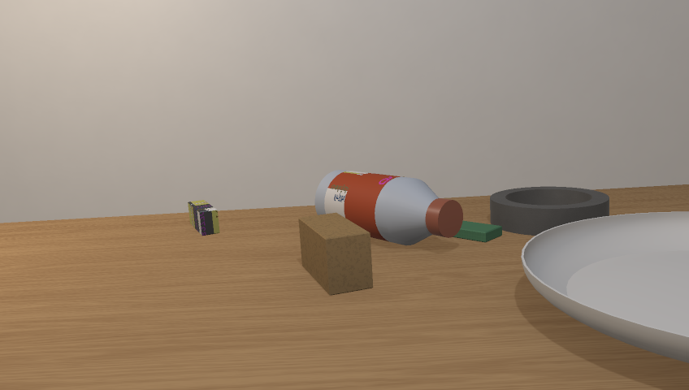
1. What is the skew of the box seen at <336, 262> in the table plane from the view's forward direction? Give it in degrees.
18
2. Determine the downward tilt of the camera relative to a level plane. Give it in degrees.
11
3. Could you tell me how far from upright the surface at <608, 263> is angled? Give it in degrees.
90
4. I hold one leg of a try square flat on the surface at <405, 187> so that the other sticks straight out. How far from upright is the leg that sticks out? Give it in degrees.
36
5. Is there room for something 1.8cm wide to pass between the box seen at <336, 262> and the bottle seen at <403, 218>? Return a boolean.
True
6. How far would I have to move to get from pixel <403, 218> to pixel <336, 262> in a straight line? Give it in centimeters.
10.1
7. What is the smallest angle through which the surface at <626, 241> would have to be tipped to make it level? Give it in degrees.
30
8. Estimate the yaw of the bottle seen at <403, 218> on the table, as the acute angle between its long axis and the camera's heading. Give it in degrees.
38
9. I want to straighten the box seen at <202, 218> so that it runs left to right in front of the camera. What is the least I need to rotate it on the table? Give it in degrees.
65
